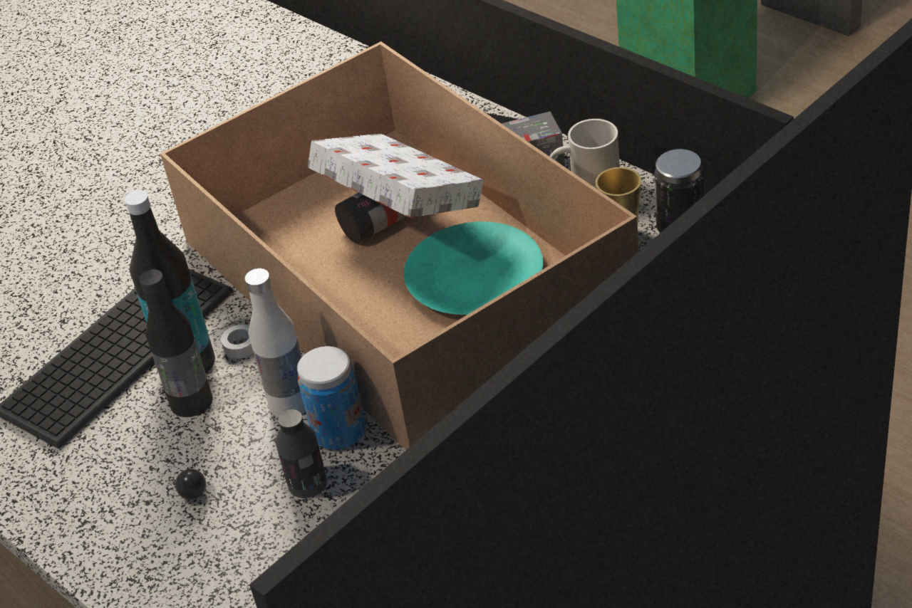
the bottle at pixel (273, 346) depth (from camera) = 2.09 m
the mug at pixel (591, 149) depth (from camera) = 2.39 m
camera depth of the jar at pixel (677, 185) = 2.28 m
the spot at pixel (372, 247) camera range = 2.42 m
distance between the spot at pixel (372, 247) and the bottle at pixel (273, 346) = 0.37 m
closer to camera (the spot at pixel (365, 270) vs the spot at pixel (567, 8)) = the spot at pixel (365, 270)
